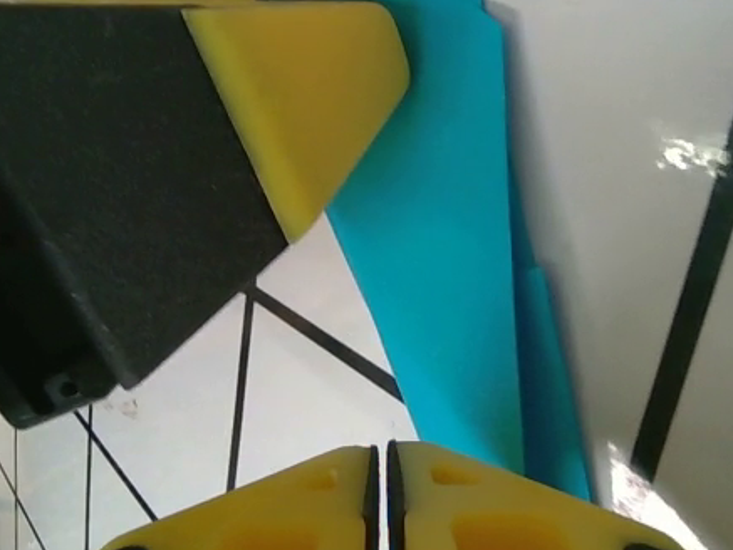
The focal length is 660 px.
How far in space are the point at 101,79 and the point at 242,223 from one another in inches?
1.04

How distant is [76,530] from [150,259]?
0.253m

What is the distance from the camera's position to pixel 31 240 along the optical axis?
8.9 centimetres

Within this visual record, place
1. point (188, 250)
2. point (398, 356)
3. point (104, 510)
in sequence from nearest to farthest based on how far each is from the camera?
point (188, 250) < point (398, 356) < point (104, 510)

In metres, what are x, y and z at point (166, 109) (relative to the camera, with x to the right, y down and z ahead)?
(-0.026, -0.022, 0.086)

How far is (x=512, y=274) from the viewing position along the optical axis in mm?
106

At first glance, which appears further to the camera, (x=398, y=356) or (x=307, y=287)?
(x=307, y=287)

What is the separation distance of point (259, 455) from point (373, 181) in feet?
0.280

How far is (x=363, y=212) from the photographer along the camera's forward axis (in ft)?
0.420

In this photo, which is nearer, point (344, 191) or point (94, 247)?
point (94, 247)

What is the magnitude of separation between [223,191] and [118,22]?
25 millimetres

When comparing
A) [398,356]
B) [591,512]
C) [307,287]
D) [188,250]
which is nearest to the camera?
[591,512]

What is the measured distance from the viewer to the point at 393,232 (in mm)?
123

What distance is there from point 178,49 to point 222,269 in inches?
1.23

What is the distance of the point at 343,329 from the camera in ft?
0.464

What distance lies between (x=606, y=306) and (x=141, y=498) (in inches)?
7.63

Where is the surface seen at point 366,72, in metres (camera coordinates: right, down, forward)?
(0.000, -0.032, 0.102)

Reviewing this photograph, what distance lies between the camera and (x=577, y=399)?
0.102 metres

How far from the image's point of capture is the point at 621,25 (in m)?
0.088

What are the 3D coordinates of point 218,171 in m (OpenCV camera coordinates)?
(-0.020, -0.014, 0.091)

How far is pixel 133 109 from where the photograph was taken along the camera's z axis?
3.35 inches

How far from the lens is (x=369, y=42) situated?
0.102 m

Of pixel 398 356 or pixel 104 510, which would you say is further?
pixel 104 510
